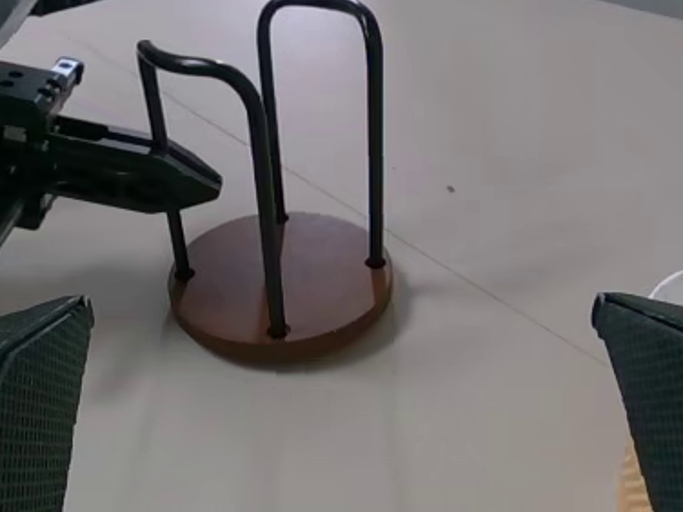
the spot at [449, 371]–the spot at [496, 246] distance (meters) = 0.090
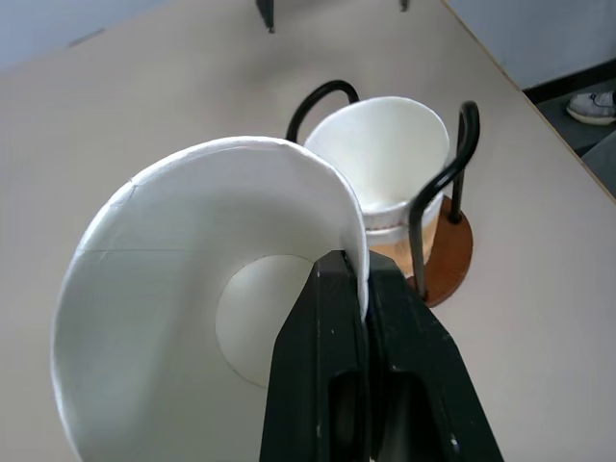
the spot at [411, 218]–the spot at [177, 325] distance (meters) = 0.106
